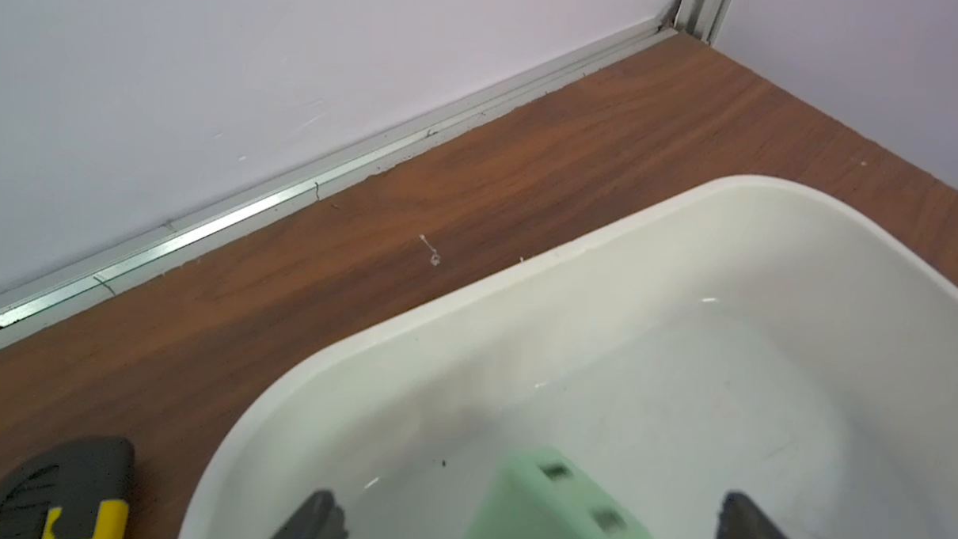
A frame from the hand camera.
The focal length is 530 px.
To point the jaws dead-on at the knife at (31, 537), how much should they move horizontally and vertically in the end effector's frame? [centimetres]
left: 13.5; down: 5.4
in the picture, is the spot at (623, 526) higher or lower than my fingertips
lower
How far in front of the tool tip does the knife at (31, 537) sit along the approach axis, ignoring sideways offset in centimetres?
2.9
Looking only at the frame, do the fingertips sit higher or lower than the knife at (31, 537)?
higher
